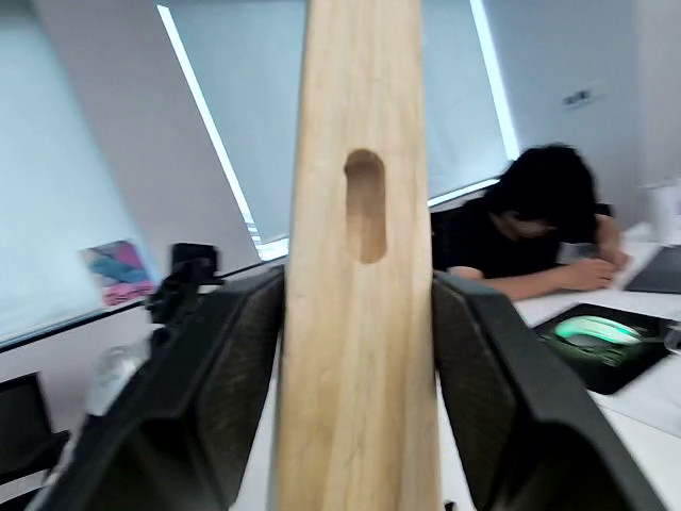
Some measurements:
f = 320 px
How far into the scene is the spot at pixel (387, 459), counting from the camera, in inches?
approx. 3.1 in

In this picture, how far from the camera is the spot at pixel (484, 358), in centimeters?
approx. 6.3 cm

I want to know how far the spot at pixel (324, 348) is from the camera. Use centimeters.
approx. 8.0 cm

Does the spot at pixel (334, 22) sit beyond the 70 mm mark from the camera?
yes

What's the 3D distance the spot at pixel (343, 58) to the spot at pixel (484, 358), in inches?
approx. 3.7 in

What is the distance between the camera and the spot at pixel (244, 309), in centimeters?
approx. 6.9 cm

